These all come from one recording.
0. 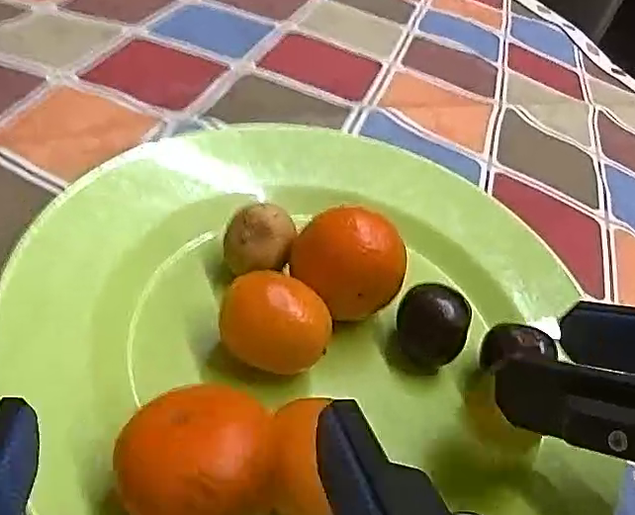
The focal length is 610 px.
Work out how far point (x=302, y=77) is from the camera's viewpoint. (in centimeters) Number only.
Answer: 35.0
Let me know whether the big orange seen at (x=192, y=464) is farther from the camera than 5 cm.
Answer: yes
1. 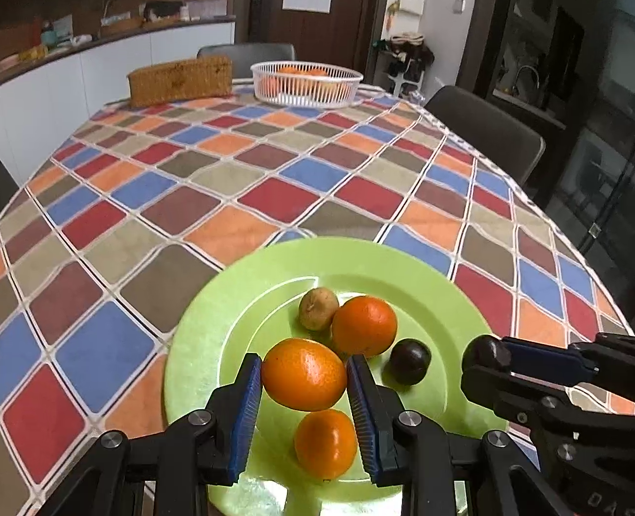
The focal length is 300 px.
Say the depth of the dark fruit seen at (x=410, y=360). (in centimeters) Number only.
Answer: 16.7
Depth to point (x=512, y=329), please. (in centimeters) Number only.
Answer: 22.4
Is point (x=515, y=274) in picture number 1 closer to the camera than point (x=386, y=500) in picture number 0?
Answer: no
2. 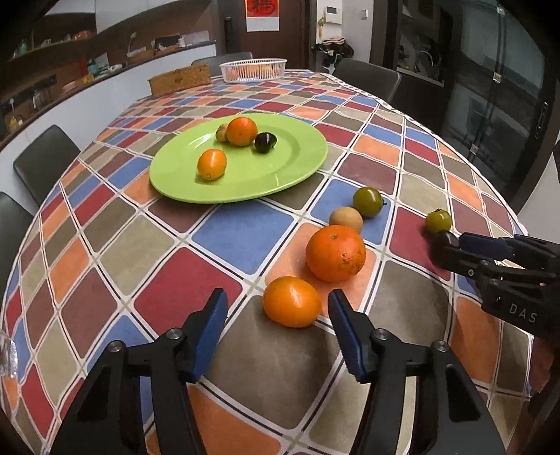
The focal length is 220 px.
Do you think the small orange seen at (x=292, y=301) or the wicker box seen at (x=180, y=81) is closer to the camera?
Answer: small orange
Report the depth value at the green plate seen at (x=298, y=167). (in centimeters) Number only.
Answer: 20.9
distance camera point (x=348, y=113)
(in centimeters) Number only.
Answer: 37.4
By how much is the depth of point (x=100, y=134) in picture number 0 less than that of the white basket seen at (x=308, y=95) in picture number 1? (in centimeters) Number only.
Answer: 32.3
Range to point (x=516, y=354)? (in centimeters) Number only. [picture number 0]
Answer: 19.3
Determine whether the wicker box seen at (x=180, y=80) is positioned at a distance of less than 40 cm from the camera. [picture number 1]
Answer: no
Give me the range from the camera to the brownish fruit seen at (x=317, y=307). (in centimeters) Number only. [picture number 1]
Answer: 18.4
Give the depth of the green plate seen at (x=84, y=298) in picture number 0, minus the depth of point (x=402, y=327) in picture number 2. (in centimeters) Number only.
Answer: 6.2
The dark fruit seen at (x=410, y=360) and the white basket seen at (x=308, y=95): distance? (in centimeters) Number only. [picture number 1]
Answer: 60.2
